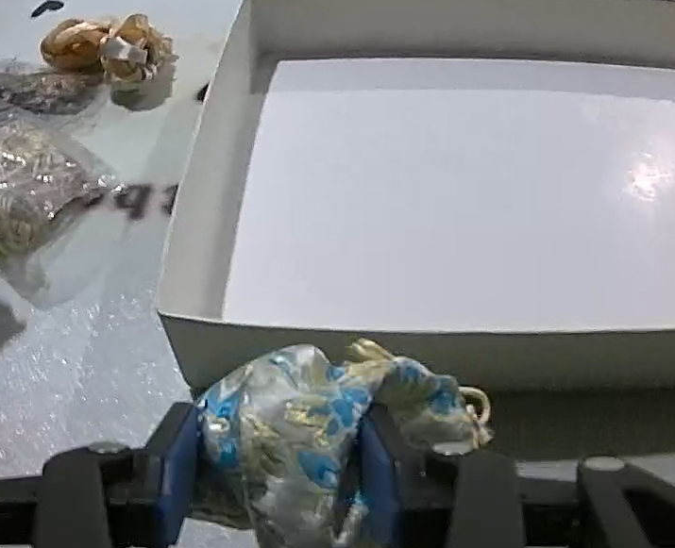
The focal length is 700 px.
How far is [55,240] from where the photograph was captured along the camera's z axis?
1.176 feet

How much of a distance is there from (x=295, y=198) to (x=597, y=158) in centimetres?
17.7

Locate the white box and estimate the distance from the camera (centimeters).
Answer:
(505, 357), 26.0 centimeters

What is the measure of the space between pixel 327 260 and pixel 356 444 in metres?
0.22

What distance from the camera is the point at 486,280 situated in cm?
32.9

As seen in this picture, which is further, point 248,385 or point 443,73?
point 443,73

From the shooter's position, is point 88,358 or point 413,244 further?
point 413,244

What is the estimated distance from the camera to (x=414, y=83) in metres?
0.44

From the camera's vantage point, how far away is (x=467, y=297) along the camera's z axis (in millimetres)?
323

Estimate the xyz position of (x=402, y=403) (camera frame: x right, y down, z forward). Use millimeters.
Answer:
(12, 24, 130)

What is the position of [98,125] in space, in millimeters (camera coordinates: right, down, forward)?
(-152, -95, 425)

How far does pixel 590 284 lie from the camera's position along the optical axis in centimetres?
32.5

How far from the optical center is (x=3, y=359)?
0.31m

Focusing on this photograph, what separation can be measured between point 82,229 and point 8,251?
4.3 cm

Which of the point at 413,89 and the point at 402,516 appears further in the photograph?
the point at 413,89

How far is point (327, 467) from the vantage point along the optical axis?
11.5cm

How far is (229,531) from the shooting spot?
0.25m

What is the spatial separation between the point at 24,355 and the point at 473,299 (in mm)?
214
